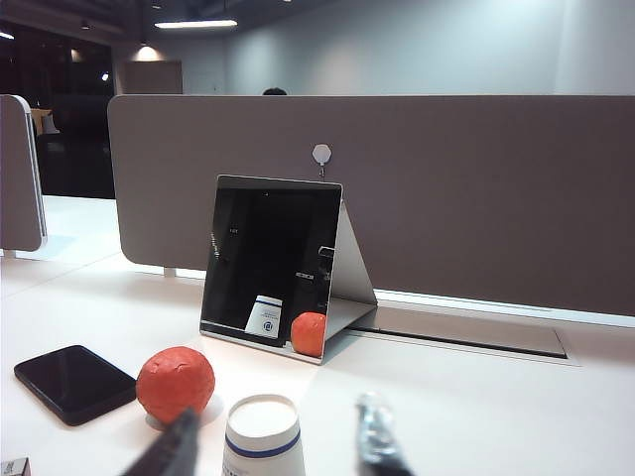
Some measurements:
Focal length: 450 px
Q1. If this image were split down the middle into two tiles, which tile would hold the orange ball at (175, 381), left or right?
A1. left

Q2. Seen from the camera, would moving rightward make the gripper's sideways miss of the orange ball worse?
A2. yes

